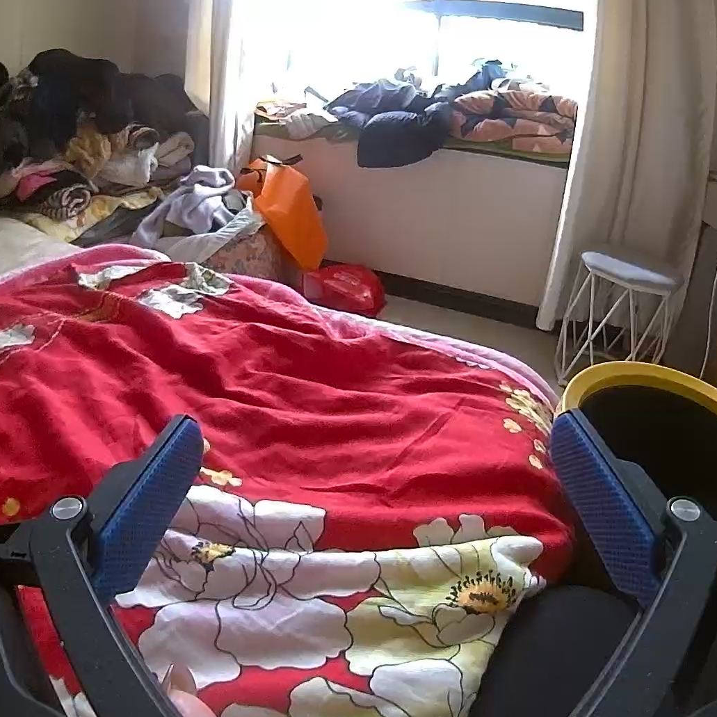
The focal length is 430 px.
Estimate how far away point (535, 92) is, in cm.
134.3
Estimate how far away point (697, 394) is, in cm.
38.5
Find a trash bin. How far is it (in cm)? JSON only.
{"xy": [693, 439], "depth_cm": 38.2}
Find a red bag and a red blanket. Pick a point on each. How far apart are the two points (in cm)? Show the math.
Red bag: at (354, 289), depth: about 163.4 cm
Red blanket: at (369, 518), depth: about 24.9 cm
Gap in the image plane: about 20.0 cm
Depth gap = 163.4 - 24.9 = 138.5 cm
Distance = sqrt(gap in the image plane^2 + depth gap^2) = sqrt(20.0^2 + 138.5^2) = 139.9 cm
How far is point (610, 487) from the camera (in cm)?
7.5
